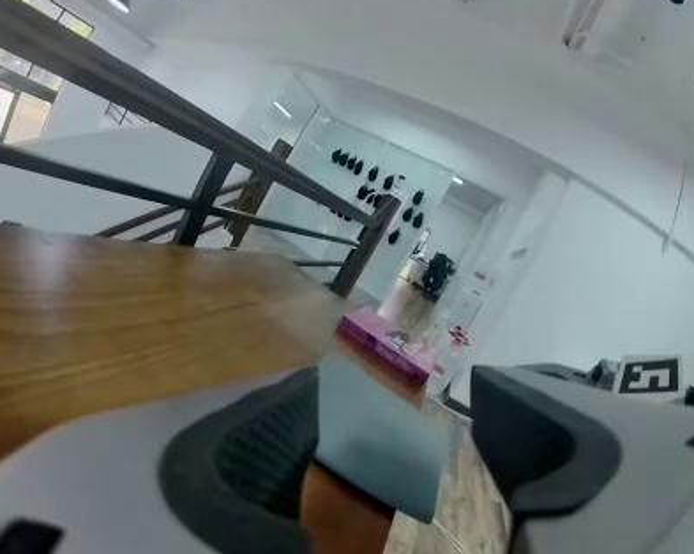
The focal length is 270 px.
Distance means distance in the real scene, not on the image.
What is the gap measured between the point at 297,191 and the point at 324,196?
17.7 centimetres

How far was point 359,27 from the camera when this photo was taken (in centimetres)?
209.9

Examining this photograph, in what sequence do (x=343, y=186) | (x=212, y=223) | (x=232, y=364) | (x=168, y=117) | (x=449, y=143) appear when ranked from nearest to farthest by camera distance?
(x=232, y=364) → (x=168, y=117) → (x=212, y=223) → (x=449, y=143) → (x=343, y=186)

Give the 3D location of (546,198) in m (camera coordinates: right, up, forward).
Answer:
(2.231, 0.847, 2.387)

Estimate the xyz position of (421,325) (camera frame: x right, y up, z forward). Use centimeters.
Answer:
(109.6, -75.1, 390.2)

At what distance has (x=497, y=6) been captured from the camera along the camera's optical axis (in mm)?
1565

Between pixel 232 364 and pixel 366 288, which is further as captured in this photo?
pixel 366 288

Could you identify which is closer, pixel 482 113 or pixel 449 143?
pixel 482 113

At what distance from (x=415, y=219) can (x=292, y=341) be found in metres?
3.74

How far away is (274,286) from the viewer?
26.12 inches

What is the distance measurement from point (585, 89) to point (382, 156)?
306.1 centimetres

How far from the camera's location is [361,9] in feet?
6.85

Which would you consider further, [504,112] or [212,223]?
[212,223]

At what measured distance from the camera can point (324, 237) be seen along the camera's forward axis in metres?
1.53

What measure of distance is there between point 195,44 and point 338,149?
3083mm

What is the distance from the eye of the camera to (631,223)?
138.3 cm

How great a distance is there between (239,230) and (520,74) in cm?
313.1

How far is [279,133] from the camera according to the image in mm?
3984

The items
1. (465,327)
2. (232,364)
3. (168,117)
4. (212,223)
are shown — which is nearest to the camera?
(232,364)

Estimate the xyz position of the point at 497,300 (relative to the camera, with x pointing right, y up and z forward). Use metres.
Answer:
(1.361, -0.250, 2.207)

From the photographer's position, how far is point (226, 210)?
2.703ft

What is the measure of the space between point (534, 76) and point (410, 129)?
234.6 cm

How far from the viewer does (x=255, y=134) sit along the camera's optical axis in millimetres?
3138
